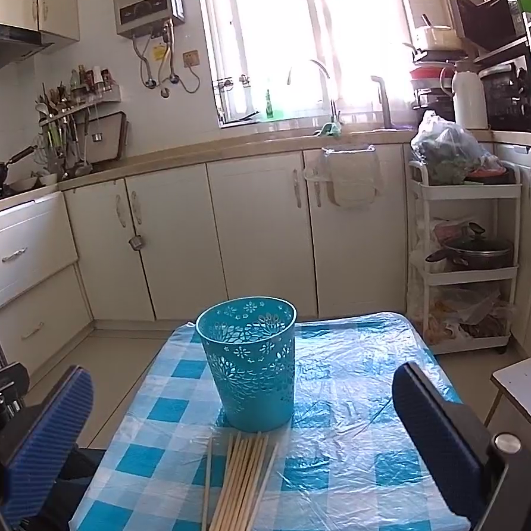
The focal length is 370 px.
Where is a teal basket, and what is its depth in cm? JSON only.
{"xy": [253, 325], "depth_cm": 53.4}
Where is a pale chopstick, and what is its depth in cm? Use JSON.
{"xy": [277, 444], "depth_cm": 44.5}
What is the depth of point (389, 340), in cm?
62.6
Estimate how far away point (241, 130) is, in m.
1.821
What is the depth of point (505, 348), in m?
1.070
